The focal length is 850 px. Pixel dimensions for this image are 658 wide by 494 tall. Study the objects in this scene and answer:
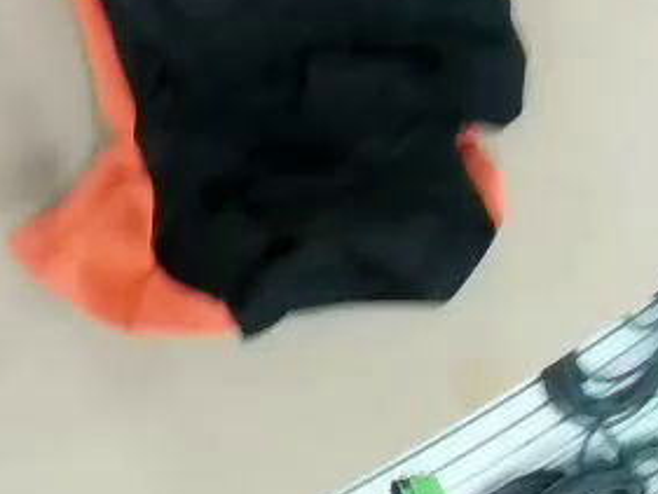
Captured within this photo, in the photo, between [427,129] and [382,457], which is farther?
[382,457]

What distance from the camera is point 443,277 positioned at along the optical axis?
0.367 m

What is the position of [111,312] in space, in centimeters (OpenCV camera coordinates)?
(-10.4, 3.2, 39.6)

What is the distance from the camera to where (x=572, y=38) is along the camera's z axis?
0.483 meters

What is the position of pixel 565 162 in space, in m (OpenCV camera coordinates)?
(0.146, -0.051, 0.506)

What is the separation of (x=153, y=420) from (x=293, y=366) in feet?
0.278

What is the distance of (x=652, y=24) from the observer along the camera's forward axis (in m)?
0.503

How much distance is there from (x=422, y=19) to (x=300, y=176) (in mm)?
85

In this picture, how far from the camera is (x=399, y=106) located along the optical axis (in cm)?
35.1

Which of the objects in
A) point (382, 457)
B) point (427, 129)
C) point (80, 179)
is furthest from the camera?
point (382, 457)

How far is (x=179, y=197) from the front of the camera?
328 mm

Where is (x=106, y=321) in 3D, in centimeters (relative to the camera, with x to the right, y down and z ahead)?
(-10.6, 3.6, 39.5)

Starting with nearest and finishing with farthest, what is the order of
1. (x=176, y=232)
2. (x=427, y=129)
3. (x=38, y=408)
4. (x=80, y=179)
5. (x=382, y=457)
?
1. (x=176, y=232)
2. (x=427, y=129)
3. (x=80, y=179)
4. (x=38, y=408)
5. (x=382, y=457)

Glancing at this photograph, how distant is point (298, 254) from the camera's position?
1.165 feet

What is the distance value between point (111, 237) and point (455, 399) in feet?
0.823

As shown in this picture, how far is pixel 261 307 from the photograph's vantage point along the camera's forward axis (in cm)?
35.1

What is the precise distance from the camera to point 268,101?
1.110 feet

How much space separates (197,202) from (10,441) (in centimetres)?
19.5

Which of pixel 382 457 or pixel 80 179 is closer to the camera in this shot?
pixel 80 179

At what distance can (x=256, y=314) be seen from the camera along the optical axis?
35.3 cm

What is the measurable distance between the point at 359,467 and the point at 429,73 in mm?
260

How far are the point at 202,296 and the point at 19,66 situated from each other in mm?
145

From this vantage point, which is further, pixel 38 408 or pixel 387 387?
pixel 387 387
